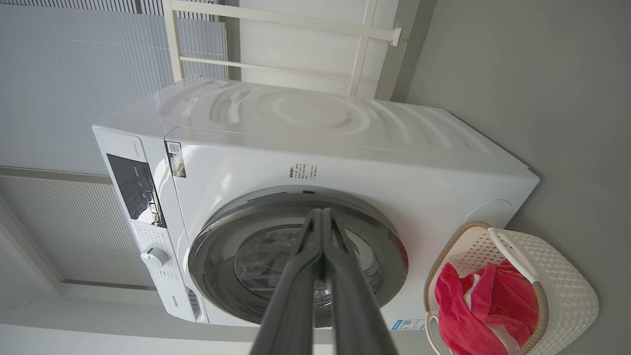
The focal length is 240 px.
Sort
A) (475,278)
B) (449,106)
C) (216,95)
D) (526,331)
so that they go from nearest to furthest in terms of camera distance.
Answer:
(526,331) → (475,278) → (216,95) → (449,106)

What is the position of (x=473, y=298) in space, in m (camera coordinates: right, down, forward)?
(0.298, 0.194, 0.442)

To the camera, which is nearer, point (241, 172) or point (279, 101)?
point (241, 172)

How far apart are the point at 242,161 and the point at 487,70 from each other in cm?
71.7

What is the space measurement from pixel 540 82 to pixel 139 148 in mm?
810

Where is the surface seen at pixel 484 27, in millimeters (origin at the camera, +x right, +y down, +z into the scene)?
(495, -484, 676)

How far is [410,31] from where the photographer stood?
1.003 meters

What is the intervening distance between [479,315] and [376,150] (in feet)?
1.152

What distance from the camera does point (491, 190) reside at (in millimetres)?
472

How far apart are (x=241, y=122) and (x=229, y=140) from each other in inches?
3.55

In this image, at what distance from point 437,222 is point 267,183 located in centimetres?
36.5

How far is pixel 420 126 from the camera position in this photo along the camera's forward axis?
24.03 inches

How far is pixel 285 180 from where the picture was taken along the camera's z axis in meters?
0.450

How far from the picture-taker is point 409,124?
0.617 meters

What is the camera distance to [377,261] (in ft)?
1.773

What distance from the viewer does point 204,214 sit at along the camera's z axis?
1.626 ft

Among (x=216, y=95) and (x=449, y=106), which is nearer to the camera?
(x=216, y=95)

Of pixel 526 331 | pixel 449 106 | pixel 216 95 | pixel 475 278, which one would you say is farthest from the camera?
pixel 449 106

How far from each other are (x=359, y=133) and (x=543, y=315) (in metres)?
0.418

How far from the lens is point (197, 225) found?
1.671ft

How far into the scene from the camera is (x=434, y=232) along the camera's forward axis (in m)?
0.533

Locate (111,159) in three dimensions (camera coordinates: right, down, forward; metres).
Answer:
(-0.359, -0.061, 0.421)

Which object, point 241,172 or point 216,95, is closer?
point 241,172
